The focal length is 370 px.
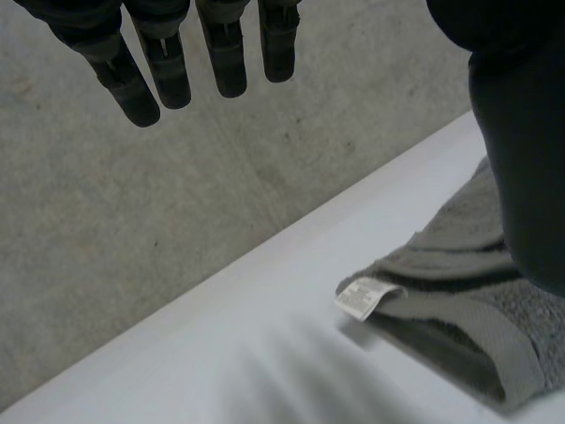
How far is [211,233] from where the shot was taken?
0.664 meters

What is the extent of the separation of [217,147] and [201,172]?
0.053 meters

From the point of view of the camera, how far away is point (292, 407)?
243 mm

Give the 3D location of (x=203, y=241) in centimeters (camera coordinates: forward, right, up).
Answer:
(66.0, -14.1, -5.3)

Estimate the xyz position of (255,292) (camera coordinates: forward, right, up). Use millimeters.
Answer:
(478, -35, -105)

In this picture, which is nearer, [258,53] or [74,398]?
[74,398]

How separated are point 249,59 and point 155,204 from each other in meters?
0.316

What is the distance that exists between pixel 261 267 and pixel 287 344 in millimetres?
242

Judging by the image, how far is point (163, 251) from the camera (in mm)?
637

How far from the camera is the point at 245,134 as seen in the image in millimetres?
682

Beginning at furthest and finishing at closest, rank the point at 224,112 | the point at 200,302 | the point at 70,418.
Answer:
the point at 224,112 > the point at 200,302 > the point at 70,418

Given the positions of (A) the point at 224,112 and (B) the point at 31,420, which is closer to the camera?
(B) the point at 31,420

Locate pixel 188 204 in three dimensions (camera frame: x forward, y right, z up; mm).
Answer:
(650, -165, 12)

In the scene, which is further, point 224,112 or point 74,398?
point 224,112

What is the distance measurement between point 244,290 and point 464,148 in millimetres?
443

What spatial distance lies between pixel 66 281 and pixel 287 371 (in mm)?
462

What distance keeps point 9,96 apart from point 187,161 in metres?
0.274

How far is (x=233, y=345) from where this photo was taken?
36.5cm

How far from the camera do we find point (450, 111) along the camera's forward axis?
0.846 metres

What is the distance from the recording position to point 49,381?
578mm

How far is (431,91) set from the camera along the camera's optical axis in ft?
2.710

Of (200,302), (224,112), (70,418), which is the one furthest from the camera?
(224,112)

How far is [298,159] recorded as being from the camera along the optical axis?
28.33 inches
